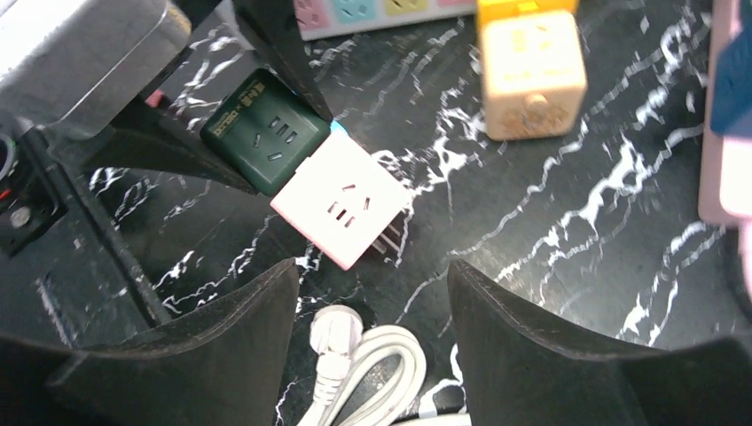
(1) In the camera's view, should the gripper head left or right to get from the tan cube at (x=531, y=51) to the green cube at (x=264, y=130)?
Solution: left
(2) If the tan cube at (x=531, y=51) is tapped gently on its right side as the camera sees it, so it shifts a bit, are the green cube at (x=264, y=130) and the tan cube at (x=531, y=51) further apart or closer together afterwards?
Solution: closer together
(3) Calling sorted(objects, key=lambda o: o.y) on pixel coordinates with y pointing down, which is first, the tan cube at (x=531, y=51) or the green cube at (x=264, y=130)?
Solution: the tan cube
